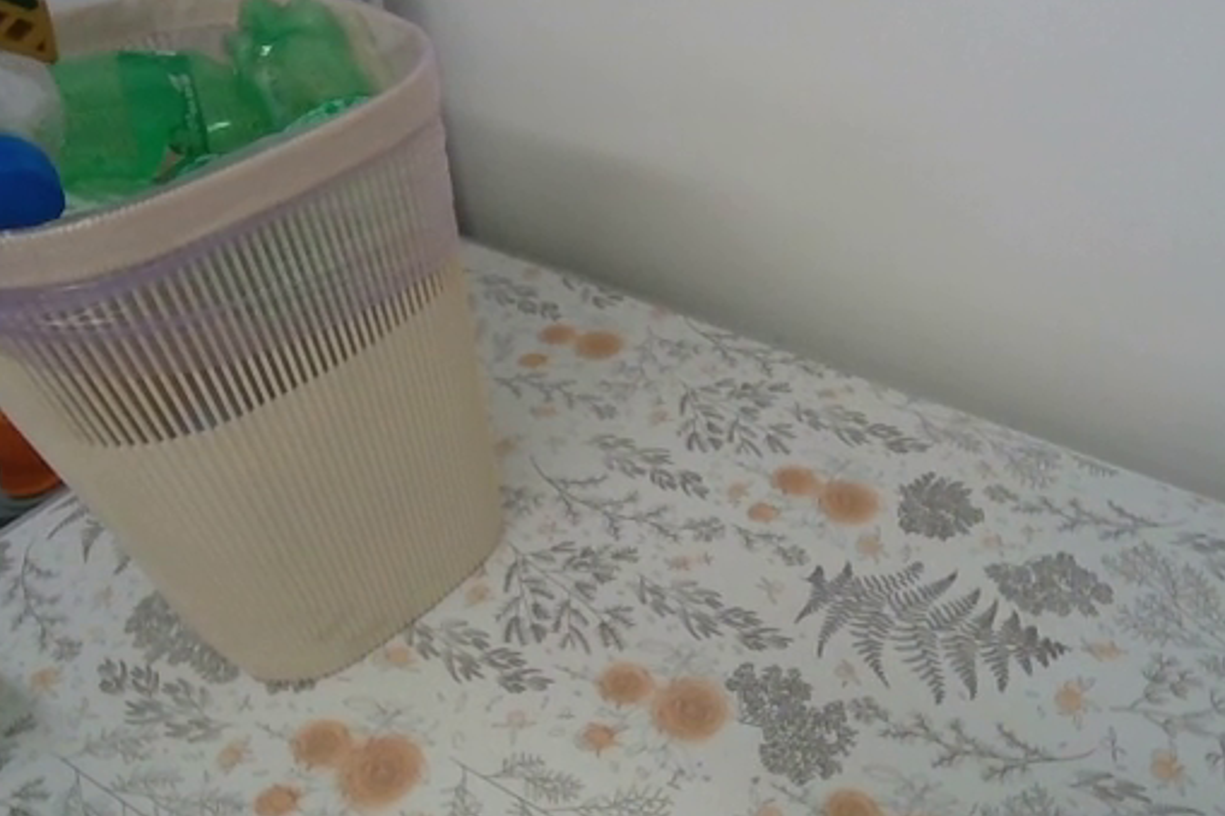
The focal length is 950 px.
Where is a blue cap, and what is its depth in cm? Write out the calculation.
Pixel: (3, 184)
Edge pixels: (7, 133), (7, 229)
Size in pixels = 229 − 133 = 96 px
Real size ≈ 3.3 cm
Distance = focal length × real size ÷ size in pixels = 950 × 3.3 ÷ 96 = 32.7 cm
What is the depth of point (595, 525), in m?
0.639
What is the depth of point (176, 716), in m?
0.549
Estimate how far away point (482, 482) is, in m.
0.582
